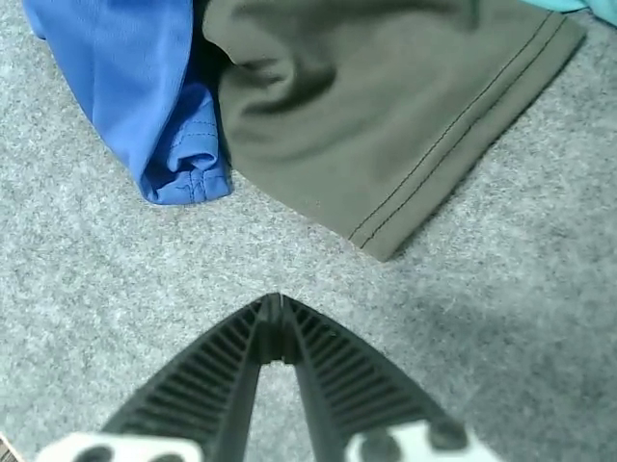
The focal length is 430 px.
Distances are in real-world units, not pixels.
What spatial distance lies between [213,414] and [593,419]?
16.4cm

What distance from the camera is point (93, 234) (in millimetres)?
237

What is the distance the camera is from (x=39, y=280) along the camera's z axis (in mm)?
237

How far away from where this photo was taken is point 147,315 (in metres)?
0.222

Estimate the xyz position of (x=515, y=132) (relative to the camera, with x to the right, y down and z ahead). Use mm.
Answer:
(96, -46, 203)

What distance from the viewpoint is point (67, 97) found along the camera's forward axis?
25.9 cm

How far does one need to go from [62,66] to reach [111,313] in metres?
0.128

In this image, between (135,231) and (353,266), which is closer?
(353,266)

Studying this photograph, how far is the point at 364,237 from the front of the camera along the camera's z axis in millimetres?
193

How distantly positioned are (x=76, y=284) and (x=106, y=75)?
109mm

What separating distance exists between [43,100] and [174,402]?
246mm

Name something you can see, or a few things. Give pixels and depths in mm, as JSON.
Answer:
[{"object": "olive shirt", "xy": [386, 125], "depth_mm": 204}, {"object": "blue shirt", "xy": [145, 87], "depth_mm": 216}]

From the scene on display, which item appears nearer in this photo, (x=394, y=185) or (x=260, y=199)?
(x=394, y=185)

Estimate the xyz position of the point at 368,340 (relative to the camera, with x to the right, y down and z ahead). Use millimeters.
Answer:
(27, 49, 197)

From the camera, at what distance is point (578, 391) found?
0.580 feet

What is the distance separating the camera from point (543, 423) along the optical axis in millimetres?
176

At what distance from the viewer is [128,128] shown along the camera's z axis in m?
0.222

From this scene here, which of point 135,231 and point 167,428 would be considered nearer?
point 167,428
